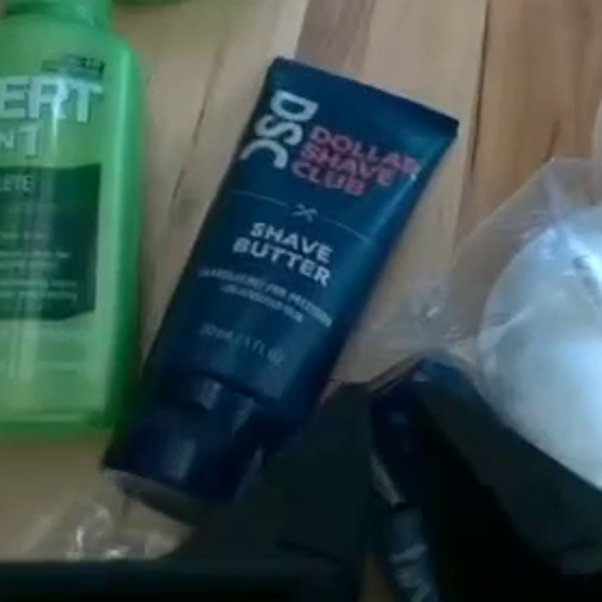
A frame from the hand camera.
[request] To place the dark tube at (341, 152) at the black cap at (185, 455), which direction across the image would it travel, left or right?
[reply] Left.
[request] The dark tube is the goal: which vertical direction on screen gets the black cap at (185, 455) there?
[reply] Up.
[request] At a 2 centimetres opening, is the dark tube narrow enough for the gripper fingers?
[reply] Nope.
